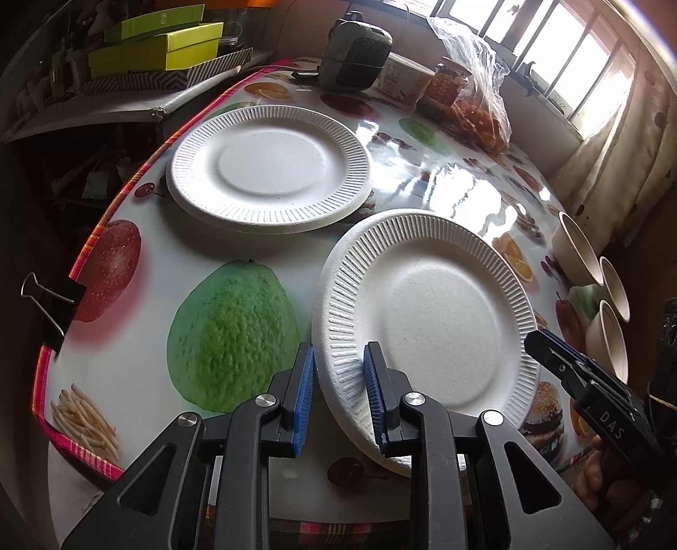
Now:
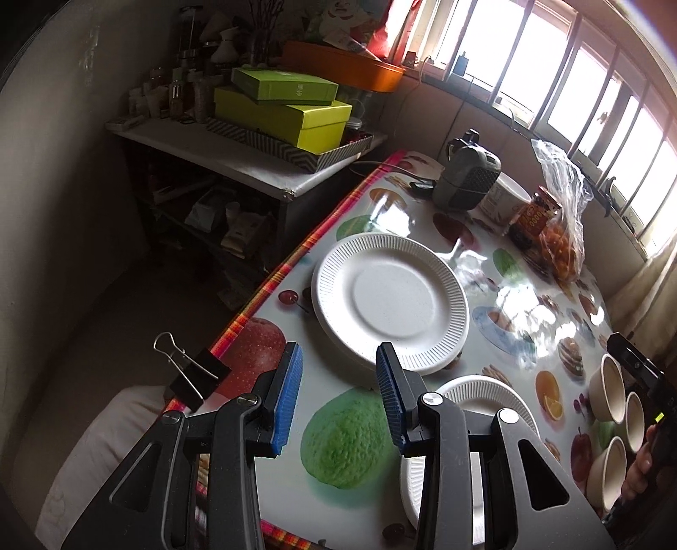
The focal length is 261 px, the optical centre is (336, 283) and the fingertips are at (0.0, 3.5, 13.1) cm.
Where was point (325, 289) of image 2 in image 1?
[182, 166]
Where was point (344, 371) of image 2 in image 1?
[211, 246]
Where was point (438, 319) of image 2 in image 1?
[331, 170]
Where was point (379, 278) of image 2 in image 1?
[251, 146]
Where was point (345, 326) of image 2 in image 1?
[208, 198]
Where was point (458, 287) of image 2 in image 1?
[352, 137]
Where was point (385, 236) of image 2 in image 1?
[256, 108]
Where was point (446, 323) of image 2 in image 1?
[343, 173]
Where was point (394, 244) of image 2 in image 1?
[267, 113]
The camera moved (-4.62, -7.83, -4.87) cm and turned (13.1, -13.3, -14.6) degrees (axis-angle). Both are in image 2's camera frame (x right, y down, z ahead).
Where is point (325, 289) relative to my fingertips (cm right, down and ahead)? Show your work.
Same point in image 1: (182, 166)
Lens distortion: too large to triangulate
Depth by eye ~ 25.3 cm
Right of the camera = (x - centre x) * depth / focal length = (325 - 336) * 25.3 / 261 = -1.1 cm
Down from the camera = (y - centre y) * depth / focal length = (289 - 283) * 25.3 / 261 = 0.6 cm
Offset = (right, down, depth) - fingertips = (-1.1, 0.6, 25.3) - (0.0, 3.5, 13.1) = (-1.1, -2.9, 12.2) cm
Would the fingertips close on that exact spot? no
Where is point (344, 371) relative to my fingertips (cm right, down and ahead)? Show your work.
Same point in image 1: (211, 246)
Lens distortion: too large to triangulate
Depth by eye ~ 21.8 cm
Right of the camera ~ 0.7 cm
Down from the camera ~ 7.7 cm
Offset = (right, down, depth) - fingertips = (0.7, 7.7, 21.8) - (0.0, 3.5, 13.1) = (0.7, 4.2, 8.7) cm
Would the fingertips close on that exact spot? no
